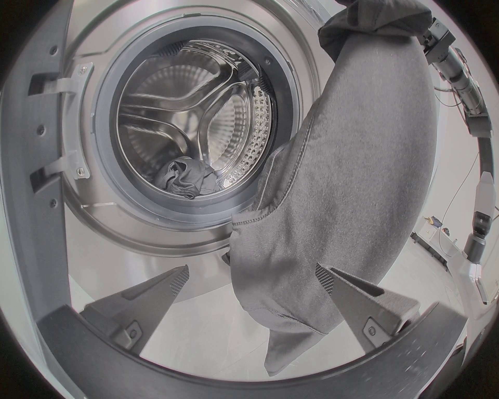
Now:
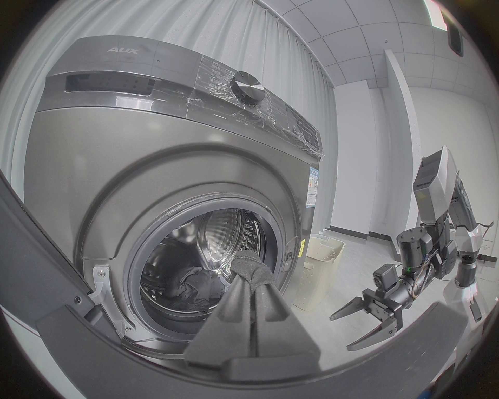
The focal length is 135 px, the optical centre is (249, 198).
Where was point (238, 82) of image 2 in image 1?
out of view
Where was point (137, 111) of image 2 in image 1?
out of view
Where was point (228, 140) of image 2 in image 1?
out of view
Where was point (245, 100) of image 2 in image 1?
out of view
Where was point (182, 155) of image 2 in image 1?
out of view
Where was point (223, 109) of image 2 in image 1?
out of view
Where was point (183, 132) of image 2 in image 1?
out of view
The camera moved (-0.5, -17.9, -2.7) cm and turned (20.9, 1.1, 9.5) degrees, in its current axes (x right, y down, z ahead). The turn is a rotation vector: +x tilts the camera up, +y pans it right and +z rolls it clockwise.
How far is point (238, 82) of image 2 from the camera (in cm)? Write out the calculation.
In image 1: out of view, so can't triangulate
Depth ≈ 16.3 cm
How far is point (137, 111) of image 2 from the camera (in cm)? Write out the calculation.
In image 1: out of view, so can't triangulate
Depth ≈ 10.7 cm
